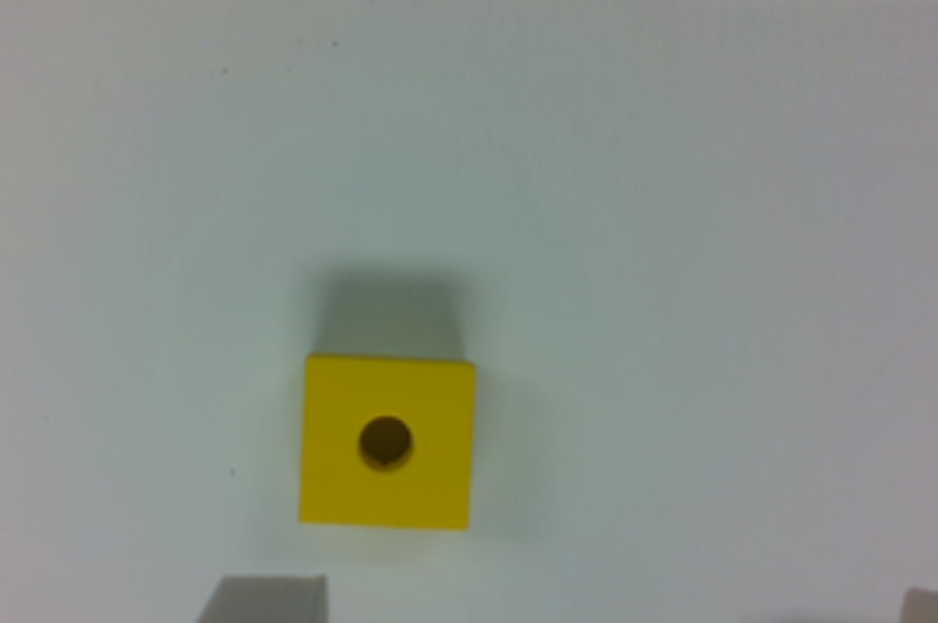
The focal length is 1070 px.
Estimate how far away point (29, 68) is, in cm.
34.1
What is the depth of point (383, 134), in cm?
34.2
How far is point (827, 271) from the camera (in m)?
0.343
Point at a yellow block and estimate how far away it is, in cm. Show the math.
Location: (386, 421)
Edge pixels: (306, 438), (471, 446)
Size in the image = √((471 - 306)² + (446 - 438)²) = 165 px
Actual size ≈ 4.8 cm
Depth = focal length × actual size / size in the image = 1070 × 4.8 / 165 = 31.1 cm
